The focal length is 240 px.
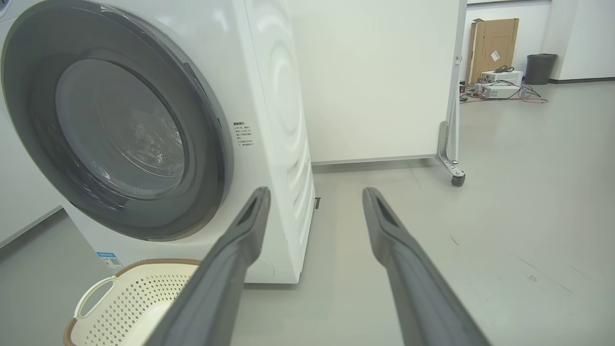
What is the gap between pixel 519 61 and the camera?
230.1cm

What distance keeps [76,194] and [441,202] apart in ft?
3.651

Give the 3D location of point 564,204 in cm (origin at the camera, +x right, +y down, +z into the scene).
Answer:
(91.2, 5.5, 78.1)

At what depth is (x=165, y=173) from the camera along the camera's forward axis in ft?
1.762

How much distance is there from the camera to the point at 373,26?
838 mm

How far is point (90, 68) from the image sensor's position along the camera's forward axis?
1.397ft

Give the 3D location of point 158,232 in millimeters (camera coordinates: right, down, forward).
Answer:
(-333, 98, 529)

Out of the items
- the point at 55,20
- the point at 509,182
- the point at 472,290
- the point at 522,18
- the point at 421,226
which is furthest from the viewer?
the point at 522,18

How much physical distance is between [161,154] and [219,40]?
0.967 ft

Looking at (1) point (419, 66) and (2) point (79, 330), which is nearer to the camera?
(2) point (79, 330)

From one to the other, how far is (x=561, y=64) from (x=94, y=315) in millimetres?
3579

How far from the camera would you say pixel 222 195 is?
0.454 metres

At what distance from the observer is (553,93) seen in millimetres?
1993

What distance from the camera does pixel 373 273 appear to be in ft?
2.161

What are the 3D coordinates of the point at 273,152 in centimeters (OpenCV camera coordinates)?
(-6.5, -7.5, 47.3)

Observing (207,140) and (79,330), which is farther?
(79,330)

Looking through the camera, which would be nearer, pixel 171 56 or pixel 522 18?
pixel 171 56

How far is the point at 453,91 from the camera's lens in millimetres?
926

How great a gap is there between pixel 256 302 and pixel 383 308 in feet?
1.061

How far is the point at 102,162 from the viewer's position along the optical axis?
1.770 feet

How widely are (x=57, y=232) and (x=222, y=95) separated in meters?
1.204

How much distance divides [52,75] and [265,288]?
2.165ft

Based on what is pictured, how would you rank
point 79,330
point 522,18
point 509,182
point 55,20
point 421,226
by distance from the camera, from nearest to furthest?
point 55,20 → point 79,330 → point 421,226 → point 509,182 → point 522,18
